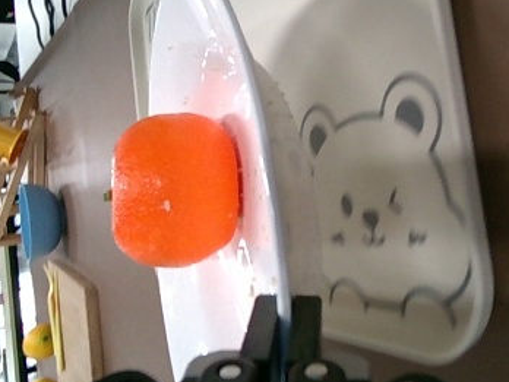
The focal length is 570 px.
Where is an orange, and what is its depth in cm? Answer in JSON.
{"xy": [176, 177], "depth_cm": 22.9}
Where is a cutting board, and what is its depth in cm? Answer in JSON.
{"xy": [76, 290], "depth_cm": 82.2}
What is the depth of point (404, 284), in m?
0.241
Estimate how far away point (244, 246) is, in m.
0.234
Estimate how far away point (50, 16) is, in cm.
92.8
